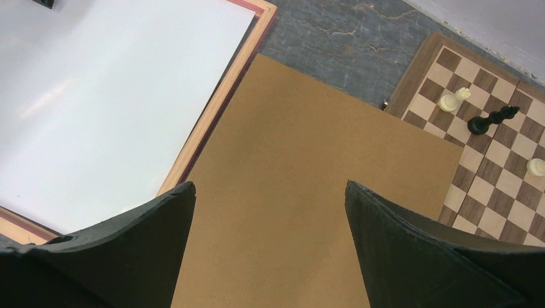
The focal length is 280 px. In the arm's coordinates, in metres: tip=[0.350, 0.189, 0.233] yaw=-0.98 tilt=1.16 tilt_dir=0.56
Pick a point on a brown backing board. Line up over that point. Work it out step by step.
Brown backing board: at (301, 139)
Where the gripper would land: (259, 213)
Error right in the image ~ 0.054 m
Error up in the image ~ 0.094 m
Image right, in the arm's axes = (cos(yaw), sin(yaw)) = (cos(-0.98), sin(-0.98)) = (0.557, -0.830)
Image up, in the arm's axes = (-sin(yaw), cos(yaw)) = (0.830, 0.557)
Move = error right * image right + error up * image up = 0.054 * (0.557, -0.830) + 0.094 * (0.830, 0.557) = (0.108, 0.008) m
Goal = tip + move = (0.350, 0.189) + (0.108, 0.008) = (0.458, 0.197) m
Distance to move = sqrt(0.108**2 + 0.008**2) = 0.108 m
Lined up already (within 0.02 m)? 0.108 >= 0.02, so no
